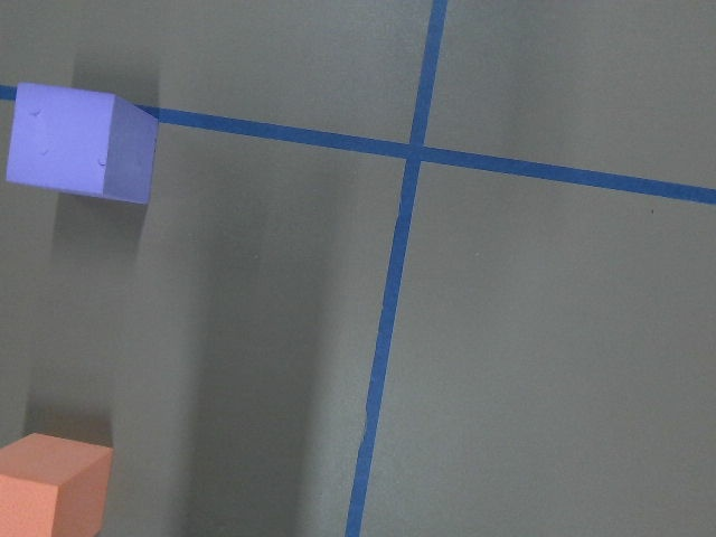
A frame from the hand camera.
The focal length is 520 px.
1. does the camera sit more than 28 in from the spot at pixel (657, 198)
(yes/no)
No.
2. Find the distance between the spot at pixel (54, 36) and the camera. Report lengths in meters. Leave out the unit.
0.367
